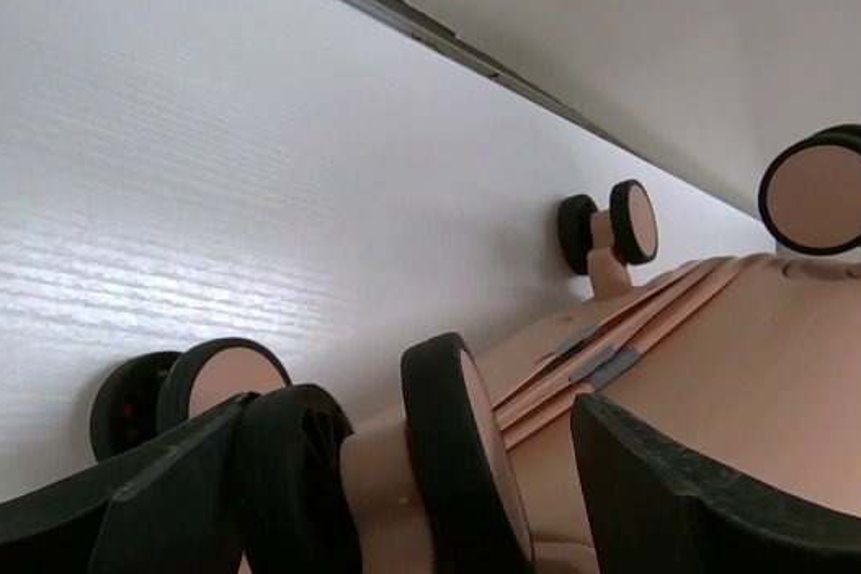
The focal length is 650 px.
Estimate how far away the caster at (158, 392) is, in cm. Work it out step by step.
True size ≈ 6.6 cm
Edges: (89, 421), (265, 349)
Size in the image = √((265 − 89)² + (421 − 349)²) = 190 px
Distance = focal length × true size ÷ size in the image = 650 × 6.6 ÷ 190 = 22.6 cm
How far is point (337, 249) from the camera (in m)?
0.313
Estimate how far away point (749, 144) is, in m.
0.601
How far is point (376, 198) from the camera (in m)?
0.332
